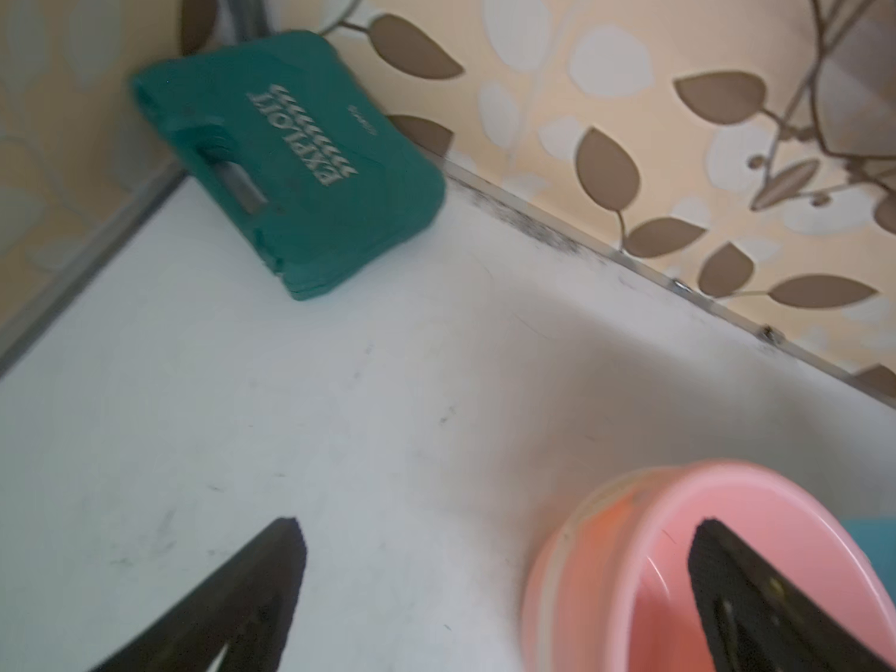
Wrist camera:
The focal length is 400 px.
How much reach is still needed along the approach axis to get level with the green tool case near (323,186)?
32.1cm
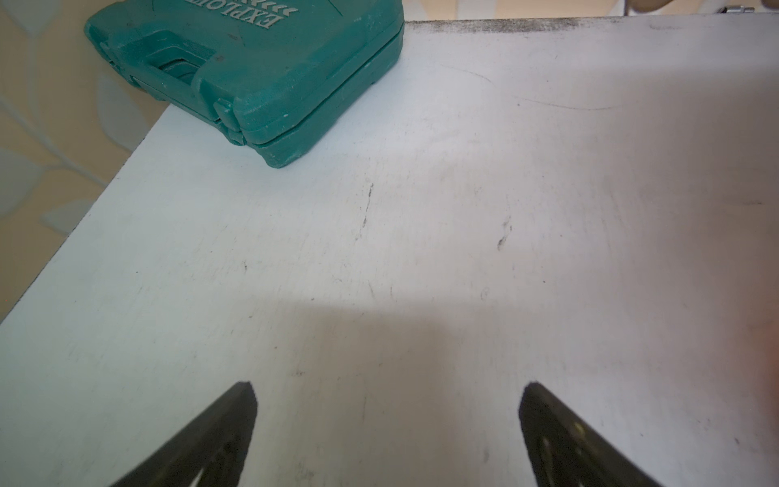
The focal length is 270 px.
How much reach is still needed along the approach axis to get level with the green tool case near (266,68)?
15.6cm
